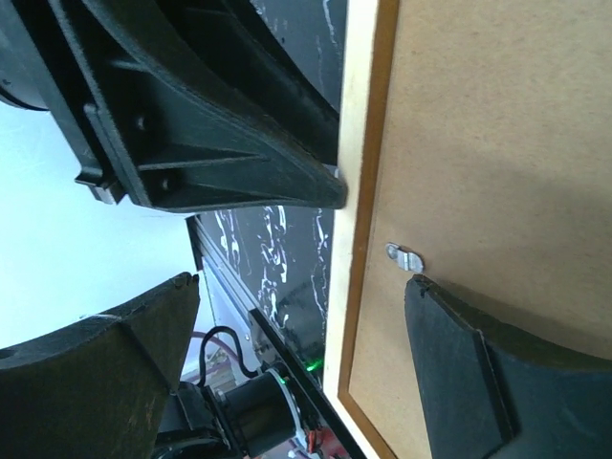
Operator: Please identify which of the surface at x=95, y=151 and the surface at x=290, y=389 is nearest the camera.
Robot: Between the surface at x=290, y=389 and the surface at x=95, y=151, the nearer to the camera turns out to be the surface at x=95, y=151.
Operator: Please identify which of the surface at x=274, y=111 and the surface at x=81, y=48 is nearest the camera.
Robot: Between the surface at x=81, y=48 and the surface at x=274, y=111, the nearer to the camera turns out to be the surface at x=81, y=48.
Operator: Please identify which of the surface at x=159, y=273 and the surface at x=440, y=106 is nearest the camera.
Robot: Between the surface at x=440, y=106 and the surface at x=159, y=273, the nearer to the camera turns out to be the surface at x=440, y=106.
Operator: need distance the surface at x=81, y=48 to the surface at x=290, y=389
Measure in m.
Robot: A string stretched from the surface at x=81, y=48 to the surface at x=290, y=389 would measure 0.308 m.
